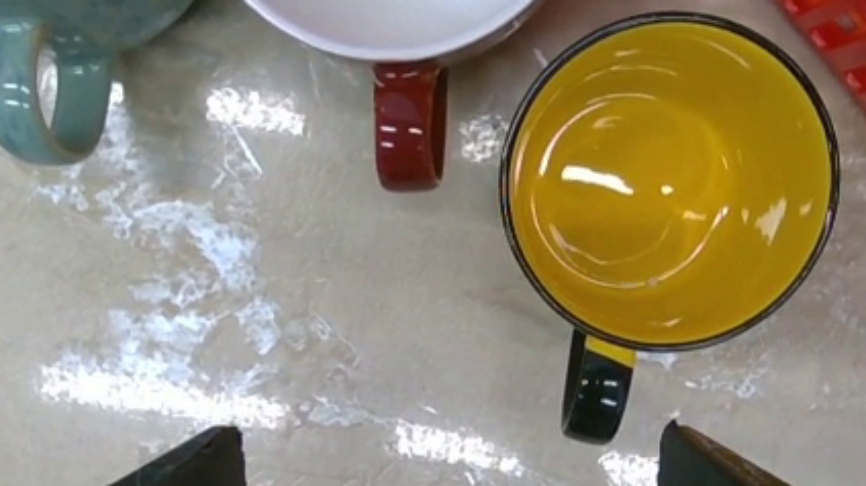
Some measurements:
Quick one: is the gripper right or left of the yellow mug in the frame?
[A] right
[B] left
B
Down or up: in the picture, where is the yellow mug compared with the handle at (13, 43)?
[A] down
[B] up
A
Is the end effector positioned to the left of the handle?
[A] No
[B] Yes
A
